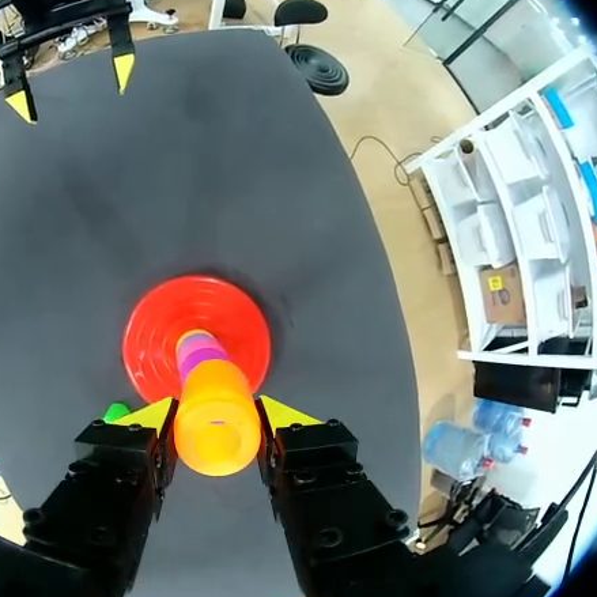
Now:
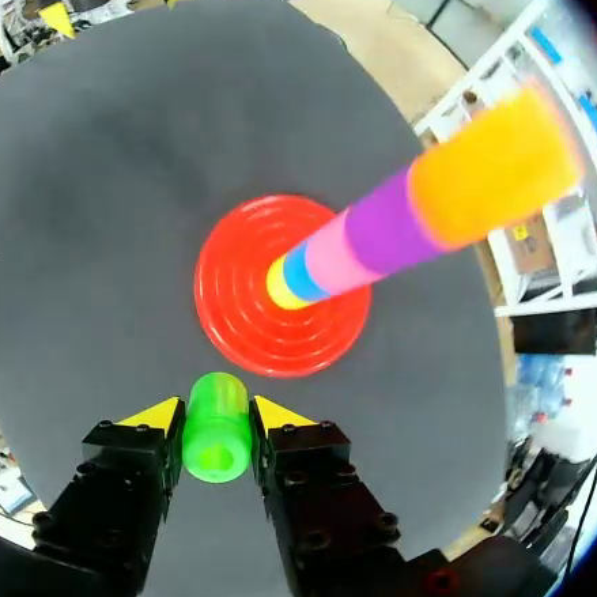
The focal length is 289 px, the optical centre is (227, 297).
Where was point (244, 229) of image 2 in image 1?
[165, 304]
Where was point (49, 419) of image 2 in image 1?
[15, 420]
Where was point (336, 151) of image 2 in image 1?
[271, 228]
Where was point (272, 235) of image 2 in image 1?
[188, 312]
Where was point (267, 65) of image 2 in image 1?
[229, 126]
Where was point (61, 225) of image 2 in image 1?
[31, 271]
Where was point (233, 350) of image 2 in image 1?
[146, 396]
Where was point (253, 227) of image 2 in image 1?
[173, 304]
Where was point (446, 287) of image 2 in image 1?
[358, 362]
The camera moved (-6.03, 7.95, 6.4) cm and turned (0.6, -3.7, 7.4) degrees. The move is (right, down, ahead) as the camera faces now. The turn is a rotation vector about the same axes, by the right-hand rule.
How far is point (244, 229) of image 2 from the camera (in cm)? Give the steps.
Match in image 1: (165, 304)
Lens distortion: small
With the camera's turn undone = (165, 304) rotated by (-0.6, 3.7, -7.4) degrees = (186, 314)
Parallax in y = 314 - 229 = 85 px
Pixels from centre = 314 - 297 = 17 px
Depth = (focal length × move down - pixels from centre × move ahead) / parallax = (289 × 7.95 - 17 × 6.4) / 85 = (2297.55 - 108.8) / 85 = 2188.75 / 85 = 25.8 cm
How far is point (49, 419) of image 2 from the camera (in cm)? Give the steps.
Match in image 1: (15, 420)
Lens distortion: too large to triangulate
Estimated depth ≈ 24.6 cm
